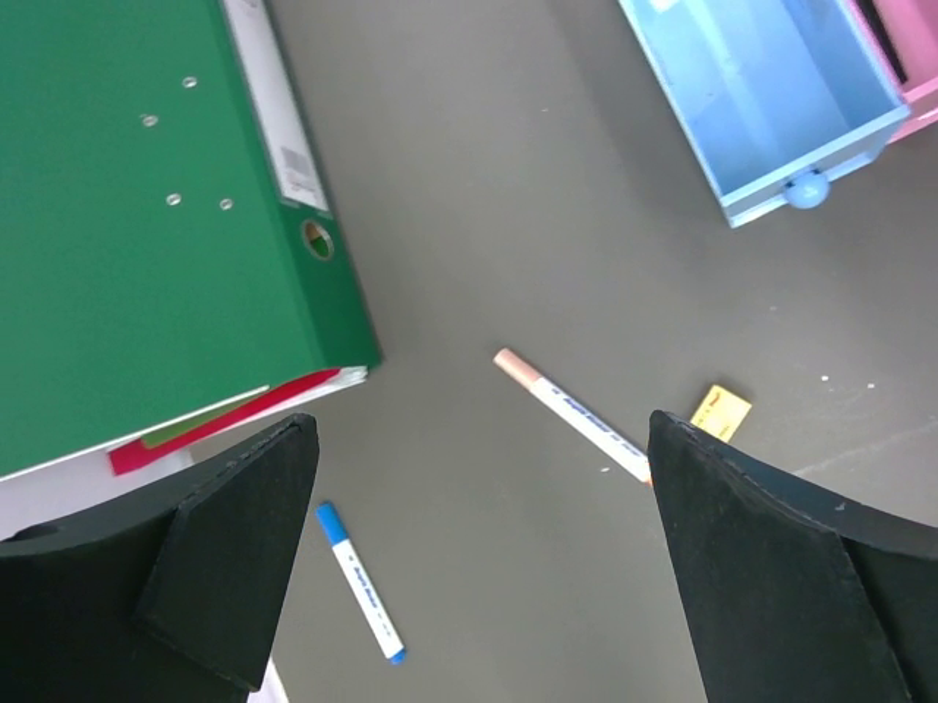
> Which direction and how far sideways to align the fingertips with the blue-capped white pen at 356,577?
[1] left: 3.5 in
[2] right: 3.5 in
1
> Which direction and how far sideways to align the fingertips with the end light blue bin at 786,103?
[1] left: 6.4 in
[2] right: 6.4 in
2
> Which direction and how far sideways to align the fingertips with the pink bin at 910,28?
[1] left: 8.3 in
[2] right: 8.3 in
2
> Depth estimate for the pink bin at 910,28, please.
[1] 17.2 in
[2] 11.0 in
2
